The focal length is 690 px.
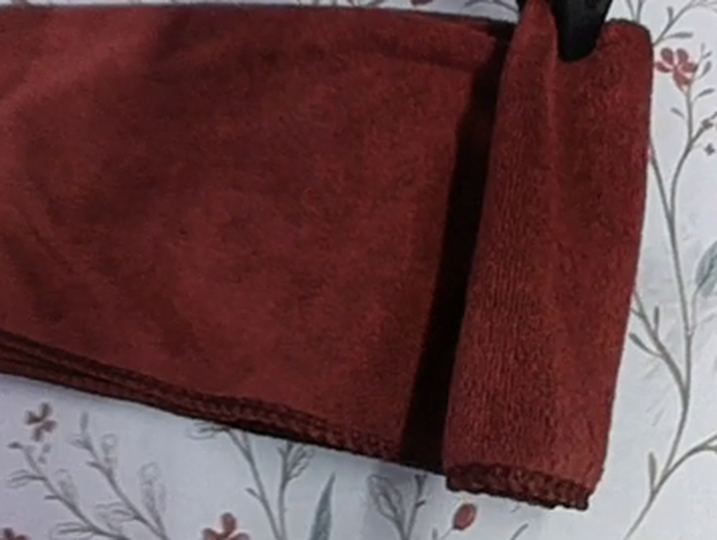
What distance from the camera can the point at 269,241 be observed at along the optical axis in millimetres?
203

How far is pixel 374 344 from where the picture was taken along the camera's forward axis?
7.33 inches

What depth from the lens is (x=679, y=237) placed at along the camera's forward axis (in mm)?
191

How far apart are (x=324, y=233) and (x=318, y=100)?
4.5 centimetres

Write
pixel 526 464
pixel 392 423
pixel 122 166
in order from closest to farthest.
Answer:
pixel 526 464 → pixel 392 423 → pixel 122 166

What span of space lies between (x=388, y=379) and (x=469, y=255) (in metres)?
0.041

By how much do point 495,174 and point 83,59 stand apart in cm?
16.3

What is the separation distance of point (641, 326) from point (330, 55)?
0.423 feet

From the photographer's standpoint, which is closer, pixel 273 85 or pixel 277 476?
pixel 277 476

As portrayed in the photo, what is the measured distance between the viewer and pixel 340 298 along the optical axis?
19.3 cm

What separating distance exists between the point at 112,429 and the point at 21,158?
4.03 inches

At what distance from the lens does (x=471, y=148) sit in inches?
7.90

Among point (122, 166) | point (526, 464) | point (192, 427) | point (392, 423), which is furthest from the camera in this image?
point (122, 166)

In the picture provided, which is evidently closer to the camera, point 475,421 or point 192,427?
point 475,421

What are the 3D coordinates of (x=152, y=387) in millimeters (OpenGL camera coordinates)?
(-61, -34, -195)

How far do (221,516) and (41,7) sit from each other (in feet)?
0.711

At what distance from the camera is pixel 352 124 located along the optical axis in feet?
0.688

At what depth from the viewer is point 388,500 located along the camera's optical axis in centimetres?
18.3

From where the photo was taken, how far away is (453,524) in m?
0.178

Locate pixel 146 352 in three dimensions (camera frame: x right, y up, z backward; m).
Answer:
(-0.063, -0.025, -0.198)

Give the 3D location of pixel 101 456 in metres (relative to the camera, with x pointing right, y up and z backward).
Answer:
(-0.082, -0.058, -0.203)

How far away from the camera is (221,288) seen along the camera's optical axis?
20.2cm

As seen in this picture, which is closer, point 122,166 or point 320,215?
point 320,215
